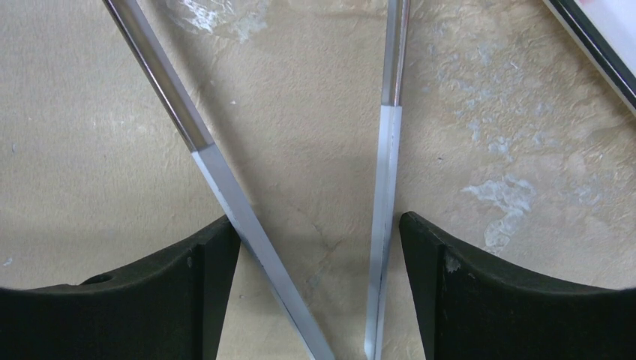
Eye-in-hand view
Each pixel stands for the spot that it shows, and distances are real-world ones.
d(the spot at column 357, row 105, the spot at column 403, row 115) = 2.0 cm
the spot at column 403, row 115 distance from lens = 14.1 cm
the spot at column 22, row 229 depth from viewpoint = 15.5 cm
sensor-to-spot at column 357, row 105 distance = 14.0 cm
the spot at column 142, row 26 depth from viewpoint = 13.1 cm
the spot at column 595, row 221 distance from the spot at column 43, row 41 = 25.9 cm
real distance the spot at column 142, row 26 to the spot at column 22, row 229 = 11.5 cm
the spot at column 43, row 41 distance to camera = 13.5 cm
